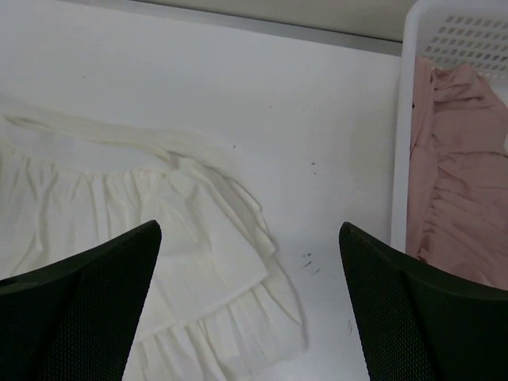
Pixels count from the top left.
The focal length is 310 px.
Which half of a mirrored copy of this photo contains the white crinkled clothing at (82, 180), right or left? right
Gust hitting the basket at (454, 33) on its centre-facing side: would it move left or right in the photo? right
